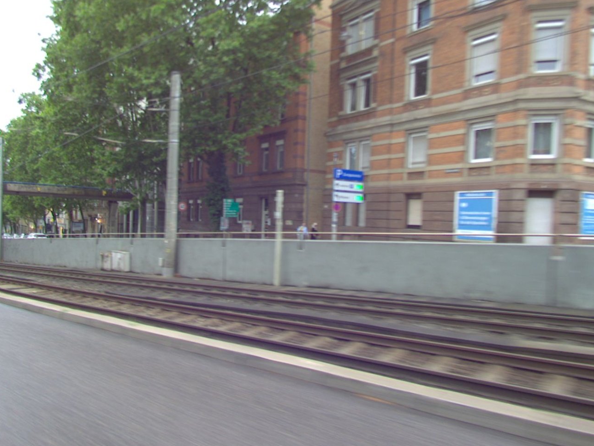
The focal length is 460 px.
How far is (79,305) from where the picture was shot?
11395mm

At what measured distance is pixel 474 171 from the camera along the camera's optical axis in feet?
70.5

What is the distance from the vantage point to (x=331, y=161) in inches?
1110

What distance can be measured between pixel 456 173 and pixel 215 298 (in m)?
14.5

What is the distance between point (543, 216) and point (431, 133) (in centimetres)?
614

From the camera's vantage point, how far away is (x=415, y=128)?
23.7 metres

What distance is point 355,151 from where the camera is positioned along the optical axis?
26.7 meters

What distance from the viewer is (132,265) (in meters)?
20.1

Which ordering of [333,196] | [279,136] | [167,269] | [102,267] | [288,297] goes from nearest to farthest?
[288,297]
[167,269]
[102,267]
[333,196]
[279,136]

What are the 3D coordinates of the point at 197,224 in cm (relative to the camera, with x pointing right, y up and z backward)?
(-924, -17, -4179)

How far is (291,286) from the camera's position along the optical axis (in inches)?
559

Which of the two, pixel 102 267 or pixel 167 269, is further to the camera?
pixel 102 267

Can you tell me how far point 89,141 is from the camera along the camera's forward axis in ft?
122

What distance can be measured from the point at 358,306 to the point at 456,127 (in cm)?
1407

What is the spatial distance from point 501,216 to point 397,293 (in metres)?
10.2

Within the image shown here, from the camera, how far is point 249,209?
3512 centimetres

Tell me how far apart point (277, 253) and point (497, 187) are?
1117 cm

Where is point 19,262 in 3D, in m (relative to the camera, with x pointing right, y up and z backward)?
(-20.05, -2.78, -31.35)

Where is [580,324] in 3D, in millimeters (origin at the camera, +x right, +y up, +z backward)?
(4786, -1688, -8358)

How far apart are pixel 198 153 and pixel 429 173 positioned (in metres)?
12.4

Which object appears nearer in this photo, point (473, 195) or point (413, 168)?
point (473, 195)

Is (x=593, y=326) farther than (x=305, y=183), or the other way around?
(x=305, y=183)

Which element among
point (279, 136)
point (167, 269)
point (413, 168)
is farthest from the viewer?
point (279, 136)
